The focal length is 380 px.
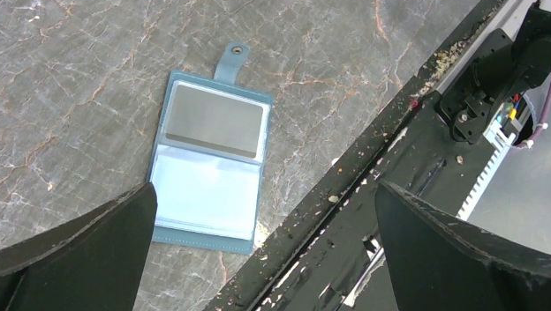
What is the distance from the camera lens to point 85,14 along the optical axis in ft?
1.125

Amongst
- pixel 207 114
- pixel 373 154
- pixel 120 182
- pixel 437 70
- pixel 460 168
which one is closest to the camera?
pixel 120 182

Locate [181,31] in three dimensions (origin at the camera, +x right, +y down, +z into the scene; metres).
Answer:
(-0.093, -0.124, 0.374)

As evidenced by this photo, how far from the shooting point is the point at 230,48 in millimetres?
364

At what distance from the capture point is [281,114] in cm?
39.5

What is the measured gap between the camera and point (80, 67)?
13.04 inches

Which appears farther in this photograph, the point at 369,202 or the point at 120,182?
the point at 369,202

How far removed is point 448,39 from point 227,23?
0.313 metres

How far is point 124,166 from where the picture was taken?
326 mm

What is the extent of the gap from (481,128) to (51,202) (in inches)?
18.90

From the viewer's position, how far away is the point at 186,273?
0.326m

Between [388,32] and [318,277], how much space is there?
0.310 metres

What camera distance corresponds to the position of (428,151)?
454mm

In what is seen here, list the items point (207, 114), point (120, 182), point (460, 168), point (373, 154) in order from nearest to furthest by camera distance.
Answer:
point (120, 182) < point (207, 114) < point (373, 154) < point (460, 168)

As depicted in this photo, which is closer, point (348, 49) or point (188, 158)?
point (188, 158)

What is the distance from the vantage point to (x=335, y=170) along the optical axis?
0.408 metres

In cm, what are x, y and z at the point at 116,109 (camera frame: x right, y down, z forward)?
(-14.1, -4.1, 33.5)

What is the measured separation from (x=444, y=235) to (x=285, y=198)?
28.5cm

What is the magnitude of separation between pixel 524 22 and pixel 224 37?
0.320 m

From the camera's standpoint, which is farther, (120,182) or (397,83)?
(397,83)

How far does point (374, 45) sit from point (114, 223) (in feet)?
1.390

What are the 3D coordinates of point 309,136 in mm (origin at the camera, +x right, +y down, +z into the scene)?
(35, -21, 401)

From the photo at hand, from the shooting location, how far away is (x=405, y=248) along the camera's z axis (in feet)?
0.384
